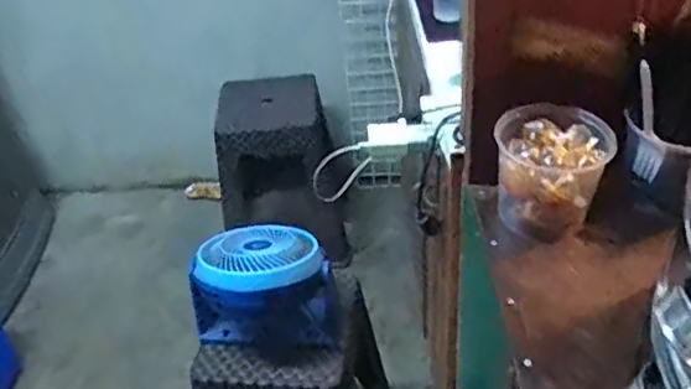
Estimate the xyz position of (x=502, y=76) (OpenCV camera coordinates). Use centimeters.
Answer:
(16.4, -12.4, 74.0)

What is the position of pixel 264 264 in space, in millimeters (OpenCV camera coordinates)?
(-132, 114, 1146)

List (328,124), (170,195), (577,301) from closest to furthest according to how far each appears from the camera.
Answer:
(577,301), (328,124), (170,195)

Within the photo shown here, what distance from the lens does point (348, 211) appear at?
2.103m

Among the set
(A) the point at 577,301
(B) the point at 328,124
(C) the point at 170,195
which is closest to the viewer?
(A) the point at 577,301

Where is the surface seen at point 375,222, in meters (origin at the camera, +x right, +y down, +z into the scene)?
(0.092, 0.084, 2.137)

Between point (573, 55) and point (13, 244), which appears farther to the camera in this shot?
point (13, 244)

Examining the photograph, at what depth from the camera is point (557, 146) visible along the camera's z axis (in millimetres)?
725

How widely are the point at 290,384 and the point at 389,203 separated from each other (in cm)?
101.1

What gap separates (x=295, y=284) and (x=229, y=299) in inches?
4.89

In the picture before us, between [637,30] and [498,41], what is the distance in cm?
14.1

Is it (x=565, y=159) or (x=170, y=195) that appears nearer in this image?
(x=565, y=159)

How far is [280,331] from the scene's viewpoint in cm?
122.8

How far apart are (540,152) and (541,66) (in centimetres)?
9.1

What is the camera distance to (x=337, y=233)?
211.1cm

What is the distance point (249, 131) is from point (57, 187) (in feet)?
2.978

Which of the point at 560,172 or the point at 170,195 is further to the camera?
the point at 170,195

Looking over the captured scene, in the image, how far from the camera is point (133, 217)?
256.3 cm

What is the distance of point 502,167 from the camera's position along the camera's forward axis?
73.9cm

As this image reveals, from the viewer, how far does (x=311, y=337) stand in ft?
4.051

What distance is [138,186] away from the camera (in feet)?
8.402

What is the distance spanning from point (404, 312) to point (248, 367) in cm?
88.7

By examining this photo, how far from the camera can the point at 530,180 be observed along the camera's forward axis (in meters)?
0.720
